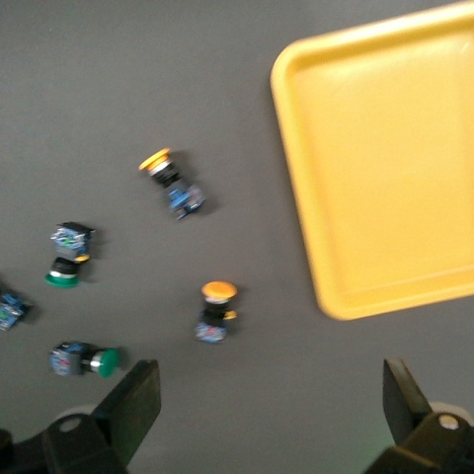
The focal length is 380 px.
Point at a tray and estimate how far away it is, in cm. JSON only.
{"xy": [399, 116], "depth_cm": 45.4}
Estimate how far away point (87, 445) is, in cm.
9.4
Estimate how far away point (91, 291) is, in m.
0.516
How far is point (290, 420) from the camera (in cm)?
56.5
